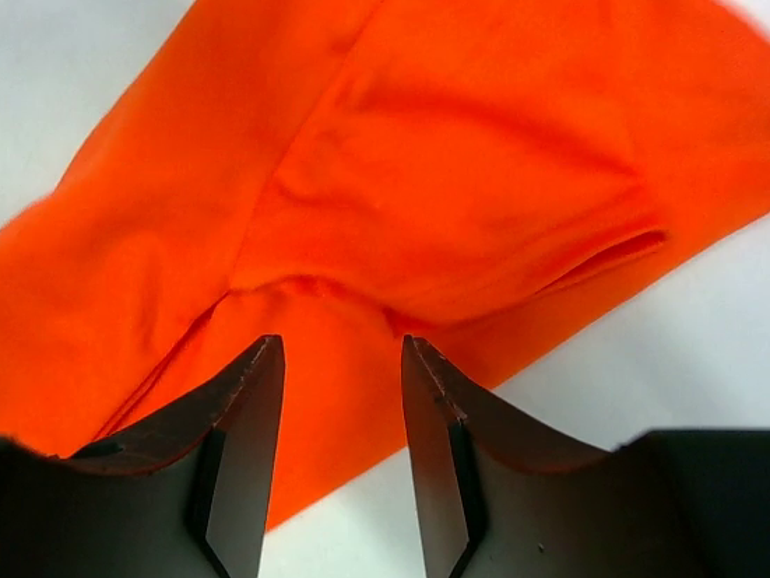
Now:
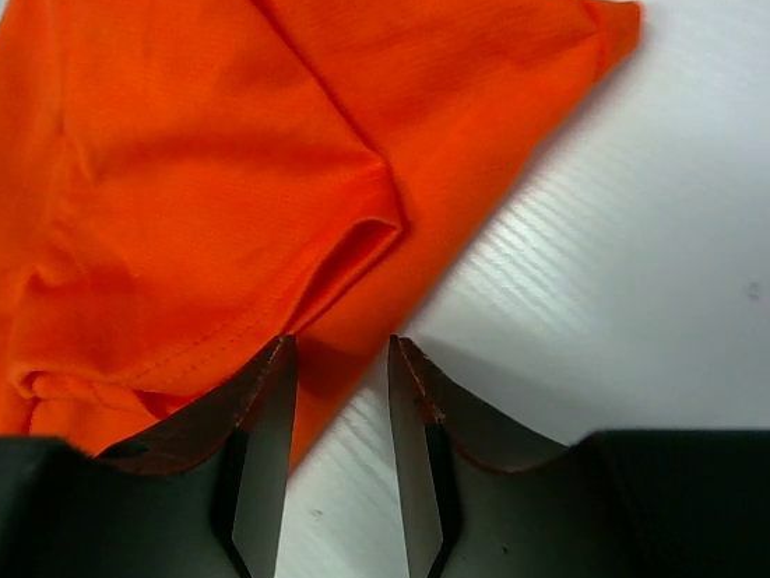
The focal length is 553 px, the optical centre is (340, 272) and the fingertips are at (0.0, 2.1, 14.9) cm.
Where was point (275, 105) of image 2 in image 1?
[586, 108]
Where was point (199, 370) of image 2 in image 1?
[454, 305]
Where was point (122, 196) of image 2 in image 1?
[389, 132]
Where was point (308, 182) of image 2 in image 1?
[572, 175]
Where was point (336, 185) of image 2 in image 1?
[598, 187]
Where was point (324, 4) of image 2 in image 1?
[659, 42]
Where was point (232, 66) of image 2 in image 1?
[568, 63]
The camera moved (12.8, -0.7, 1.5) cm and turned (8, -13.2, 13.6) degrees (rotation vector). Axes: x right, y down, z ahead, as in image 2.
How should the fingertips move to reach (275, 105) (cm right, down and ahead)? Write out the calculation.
In image 1: (586, 108)
Lens distortion: small
Corrected for the turn = (586, 108) rotated by (-8, 13.2, -13.6) degrees = (700, 100)
Parallax in x = 700 - 275 = 425 px
Pixels from centre = 700 - 340 = 360 px
Depth = (focal length × move right - pixels from centre × move ahead) / parallax = (553 × 12.8 - 360 × 1.5) / 425 = (7078.4 - 540) / 425 = 6538.4 / 425 = 15.4 cm
Right of the camera = (x - centre x) × depth / focal length = (275 - 340) × 15.4 / 553 = -1.8 cm
Down from the camera = (y - centre y) × depth / focal length = (105 - 272) × 15.4 / 553 = -4.7 cm
Offset = (right, down, depth) - fingertips = (-1.8, -4.7, 15.4) - (0.0, 2.1, 14.9) = (-1.8, -6.8, 0.5) cm
Between the fingers? no
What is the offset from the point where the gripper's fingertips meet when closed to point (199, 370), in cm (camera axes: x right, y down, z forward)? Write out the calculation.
In image 1: (454, 305)
Lens distortion: small
Corrected for the turn = (454, 305) rotated by (-8, 13.2, -13.6) degrees = (613, 342)
Parallax in x = 613 - 199 = 414 px
Pixels from centre = 613 - 340 = 273 px
Depth = (focal length × move right - pixels from centre × move ahead) / parallax = (553 × 12.8 - 273 × 1.5) / 414 = (7078.4 - 409.5) / 414 = 6668.9 / 414 = 16.1 cm
Right of the camera = (x - centre x) × depth / focal length = (199 - 340) × 16.1 / 553 = -4.1 cm
Down from the camera = (y - centre y) × depth / focal length = (370 - 272) × 16.1 / 553 = 2.9 cm
Offset = (right, down, depth) - fingertips = (-4.1, 2.9, 16.1) - (0.0, 2.1, 14.9) = (-4.1, 0.8, 1.2) cm
Between the fingers? maybe
